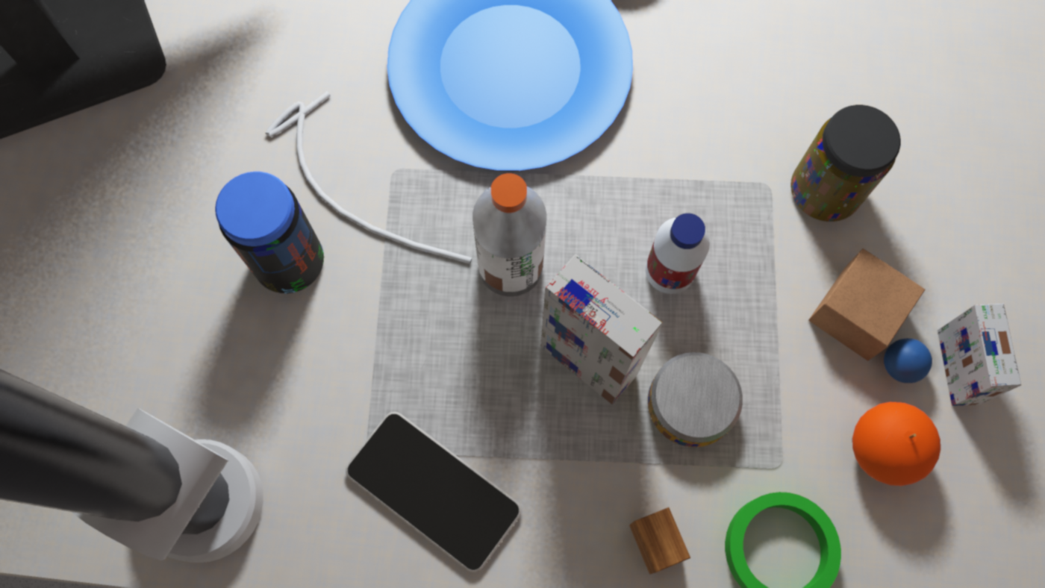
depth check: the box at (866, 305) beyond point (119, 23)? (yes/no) No.
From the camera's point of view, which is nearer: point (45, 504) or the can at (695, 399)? Point (45, 504).
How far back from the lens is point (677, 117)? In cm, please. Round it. Approximately 103 centimetres.
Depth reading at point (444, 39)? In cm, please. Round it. Approximately 105 centimetres.
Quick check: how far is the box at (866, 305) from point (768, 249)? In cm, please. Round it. Approximately 12 centimetres.
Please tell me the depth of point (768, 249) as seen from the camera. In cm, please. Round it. Approximately 98 centimetres.
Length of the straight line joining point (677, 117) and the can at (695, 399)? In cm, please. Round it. Approximately 31 centimetres.
